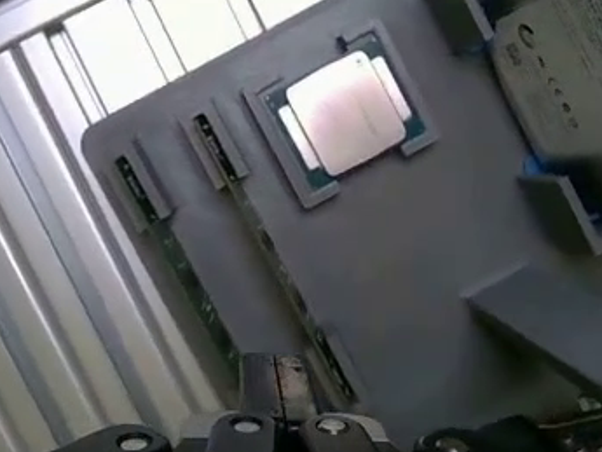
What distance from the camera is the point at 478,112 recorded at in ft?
1.002

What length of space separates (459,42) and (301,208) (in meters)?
0.095

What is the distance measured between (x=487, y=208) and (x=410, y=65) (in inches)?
2.78

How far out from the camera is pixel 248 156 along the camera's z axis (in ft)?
0.967

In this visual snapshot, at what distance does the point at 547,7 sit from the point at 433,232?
0.107 meters

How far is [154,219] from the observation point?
27.6 centimetres

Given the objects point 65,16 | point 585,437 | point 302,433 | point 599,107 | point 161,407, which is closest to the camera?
point 302,433

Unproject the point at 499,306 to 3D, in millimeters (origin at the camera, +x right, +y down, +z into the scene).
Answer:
(78, 31, 288)

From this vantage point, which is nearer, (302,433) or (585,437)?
(302,433)

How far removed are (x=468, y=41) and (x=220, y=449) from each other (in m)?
0.219

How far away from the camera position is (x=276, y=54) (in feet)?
0.963

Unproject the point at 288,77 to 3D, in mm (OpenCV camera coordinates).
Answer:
(-5, -64, 294)

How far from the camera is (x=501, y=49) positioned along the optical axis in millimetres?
281

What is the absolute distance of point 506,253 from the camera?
0.313 meters

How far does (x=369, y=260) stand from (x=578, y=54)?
0.389 ft

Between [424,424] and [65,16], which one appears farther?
[424,424]

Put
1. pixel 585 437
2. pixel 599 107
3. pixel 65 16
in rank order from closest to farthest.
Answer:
pixel 599 107 → pixel 585 437 → pixel 65 16

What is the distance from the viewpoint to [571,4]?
225 millimetres

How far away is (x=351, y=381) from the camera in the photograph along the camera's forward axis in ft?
0.953

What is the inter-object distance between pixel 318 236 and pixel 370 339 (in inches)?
2.00

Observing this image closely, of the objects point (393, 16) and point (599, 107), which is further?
point (393, 16)

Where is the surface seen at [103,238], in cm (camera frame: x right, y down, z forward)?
(-8.8, 0.6, 30.1)

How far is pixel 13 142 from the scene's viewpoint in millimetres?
294
